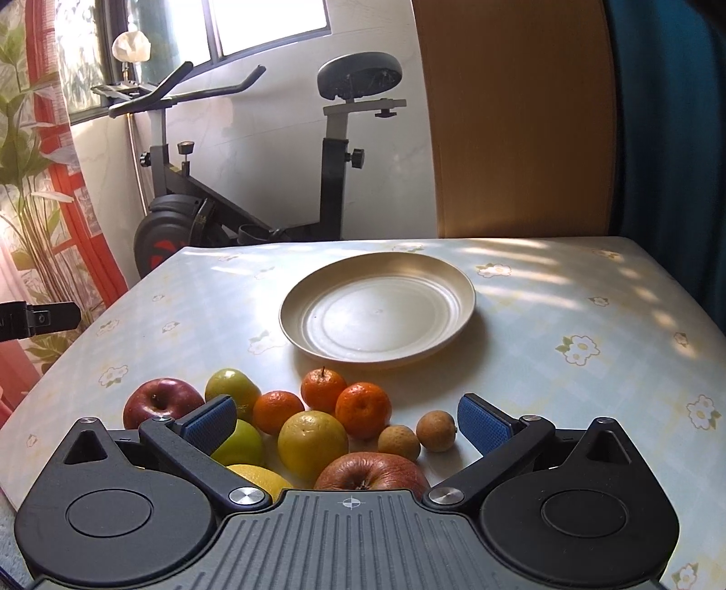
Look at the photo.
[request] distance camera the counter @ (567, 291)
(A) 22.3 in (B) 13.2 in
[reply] B
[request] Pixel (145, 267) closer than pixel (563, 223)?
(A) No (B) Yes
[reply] A
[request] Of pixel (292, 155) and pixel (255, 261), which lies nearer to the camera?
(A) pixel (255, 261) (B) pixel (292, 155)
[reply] A
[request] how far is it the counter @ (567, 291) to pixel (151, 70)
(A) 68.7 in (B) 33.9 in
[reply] A
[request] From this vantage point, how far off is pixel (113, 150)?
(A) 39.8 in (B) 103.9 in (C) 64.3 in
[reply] A
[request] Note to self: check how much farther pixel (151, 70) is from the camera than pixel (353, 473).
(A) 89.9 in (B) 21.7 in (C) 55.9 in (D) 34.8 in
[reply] D
